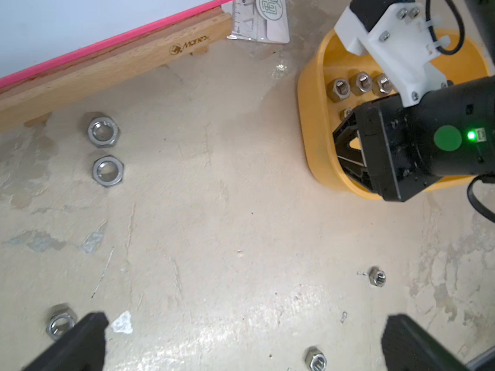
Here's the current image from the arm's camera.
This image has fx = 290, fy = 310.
(1) If the camera had to dodge the small nut at column 339, row 87, which way should it dodge, left or right?
[1] right
[2] left
Solution: [2] left
(2) If the gripper pushed the small nut at column 339, row 87 sideways away from itself, which way would the small nut at column 339, row 87 slide, left or right, from the camera's view?
[1] left
[2] right
Solution: [2] right
